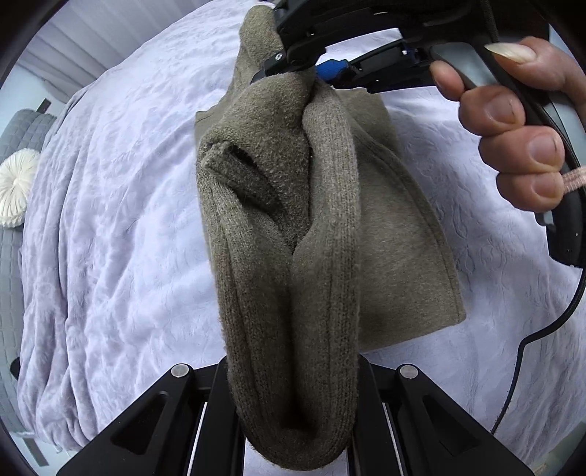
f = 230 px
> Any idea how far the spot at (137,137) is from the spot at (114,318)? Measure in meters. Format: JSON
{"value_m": 0.346}
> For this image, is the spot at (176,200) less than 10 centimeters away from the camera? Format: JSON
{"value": false}
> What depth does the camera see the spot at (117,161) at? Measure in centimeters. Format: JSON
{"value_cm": 34.3}
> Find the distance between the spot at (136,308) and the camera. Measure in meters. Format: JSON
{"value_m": 0.262}
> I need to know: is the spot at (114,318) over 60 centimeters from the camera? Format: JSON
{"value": false}
